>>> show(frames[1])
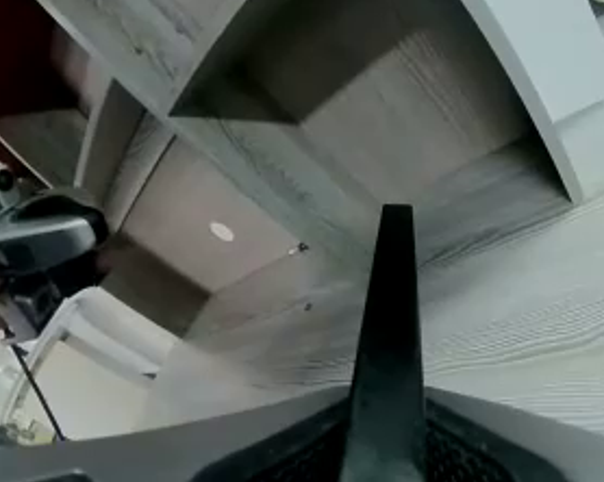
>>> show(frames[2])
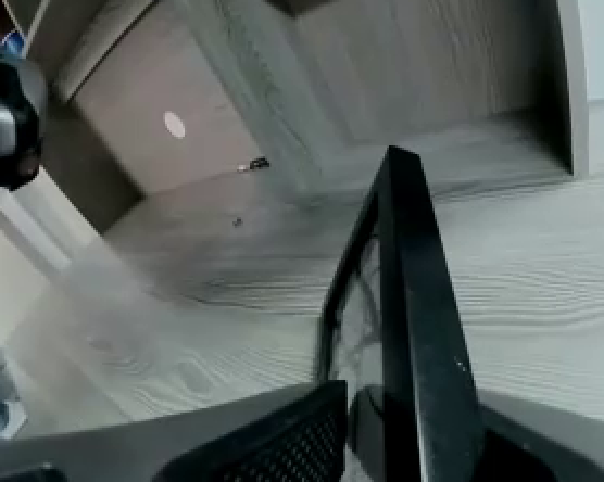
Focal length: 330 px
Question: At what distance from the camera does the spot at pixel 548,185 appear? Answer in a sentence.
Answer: The spot at pixel 548,185 is at a depth of 18.6 centimeters.

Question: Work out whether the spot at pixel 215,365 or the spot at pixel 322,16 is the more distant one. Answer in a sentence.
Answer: Of the two, the spot at pixel 215,365 and the spot at pixel 322,16, the farther is the spot at pixel 322,16.

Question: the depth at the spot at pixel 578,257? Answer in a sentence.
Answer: Looking through the camera, the spot at pixel 578,257 is about 13.7 centimeters away.

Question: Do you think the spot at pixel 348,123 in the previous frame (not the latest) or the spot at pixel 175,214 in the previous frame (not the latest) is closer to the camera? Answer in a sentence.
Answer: Of the spot at pixel 348,123 in the previous frame (not the latest) and the spot at pixel 175,214 in the previous frame (not the latest), the shallower in depth is the spot at pixel 348,123 in the previous frame (not the latest).

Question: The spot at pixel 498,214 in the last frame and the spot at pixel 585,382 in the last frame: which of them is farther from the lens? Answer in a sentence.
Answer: Of the spot at pixel 498,214 in the last frame and the spot at pixel 585,382 in the last frame, the more remote from the camera is the spot at pixel 498,214 in the last frame.

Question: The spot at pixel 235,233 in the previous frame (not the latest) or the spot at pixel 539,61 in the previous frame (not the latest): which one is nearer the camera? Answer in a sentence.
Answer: In the depth comparison of the spot at pixel 235,233 in the previous frame (not the latest) and the spot at pixel 539,61 in the previous frame (not the latest), the closer one is the spot at pixel 539,61 in the previous frame (not the latest).

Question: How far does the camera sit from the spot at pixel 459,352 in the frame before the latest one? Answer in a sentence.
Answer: The depth of the spot at pixel 459,352 in the frame before the latest one is 22.2 centimeters.

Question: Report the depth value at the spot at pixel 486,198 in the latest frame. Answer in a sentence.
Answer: The camera is separated from the spot at pixel 486,198 in the latest frame by 21.1 centimeters.

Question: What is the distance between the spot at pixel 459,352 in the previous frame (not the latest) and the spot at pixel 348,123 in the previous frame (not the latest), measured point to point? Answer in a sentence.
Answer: From the spot at pixel 459,352 in the previous frame (not the latest) to the spot at pixel 348,123 in the previous frame (not the latest) it is 29.0 centimeters.

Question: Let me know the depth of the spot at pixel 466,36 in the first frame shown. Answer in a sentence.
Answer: Seen from the camera, the spot at pixel 466,36 in the first frame shown lies at a depth of 25.9 centimeters.

